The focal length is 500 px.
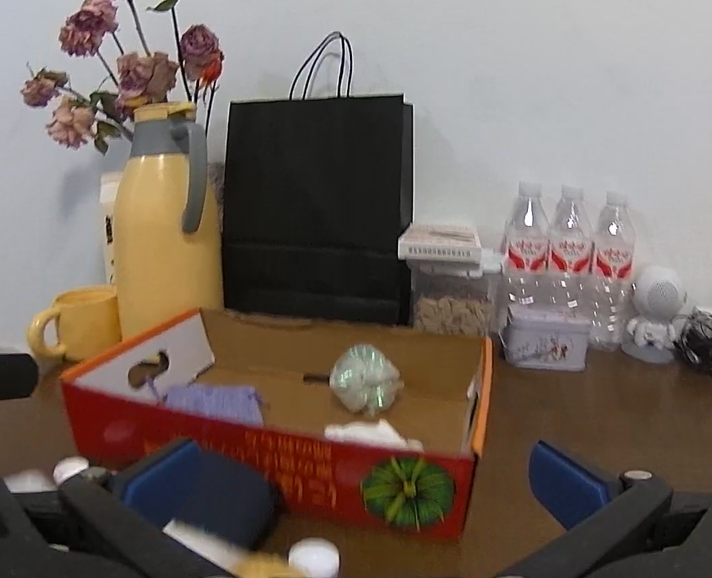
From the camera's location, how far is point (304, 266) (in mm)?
672

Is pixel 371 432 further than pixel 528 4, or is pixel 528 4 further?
pixel 528 4

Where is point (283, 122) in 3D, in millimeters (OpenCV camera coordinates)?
(-98, -225, 647)

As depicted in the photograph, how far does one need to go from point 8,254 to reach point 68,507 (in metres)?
1.170

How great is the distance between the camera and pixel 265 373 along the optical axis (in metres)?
0.558

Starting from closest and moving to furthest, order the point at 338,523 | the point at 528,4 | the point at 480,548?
the point at 480,548
the point at 338,523
the point at 528,4

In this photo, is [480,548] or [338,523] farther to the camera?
[338,523]

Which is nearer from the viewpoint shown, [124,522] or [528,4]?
[124,522]

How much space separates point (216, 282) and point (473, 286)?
0.318 meters

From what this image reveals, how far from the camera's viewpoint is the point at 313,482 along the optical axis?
30.6 cm

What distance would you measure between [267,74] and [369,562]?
0.702m

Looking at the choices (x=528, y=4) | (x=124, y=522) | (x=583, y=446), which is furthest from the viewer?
(x=528, y=4)

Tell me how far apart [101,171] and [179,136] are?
16.20 inches

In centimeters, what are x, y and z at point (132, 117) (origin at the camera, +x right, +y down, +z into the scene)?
(-29.4, -23.0, 59.4)

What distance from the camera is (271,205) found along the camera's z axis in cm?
67.1

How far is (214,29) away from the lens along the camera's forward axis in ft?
2.437

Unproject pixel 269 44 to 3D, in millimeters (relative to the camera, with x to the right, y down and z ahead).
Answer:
(-137, -390, 728)

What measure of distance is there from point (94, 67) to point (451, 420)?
2.902 feet

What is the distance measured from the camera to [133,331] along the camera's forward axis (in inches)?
22.84

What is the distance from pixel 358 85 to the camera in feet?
2.337

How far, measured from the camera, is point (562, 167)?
667 millimetres

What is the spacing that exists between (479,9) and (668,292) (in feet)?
1.589

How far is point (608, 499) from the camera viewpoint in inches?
3.48
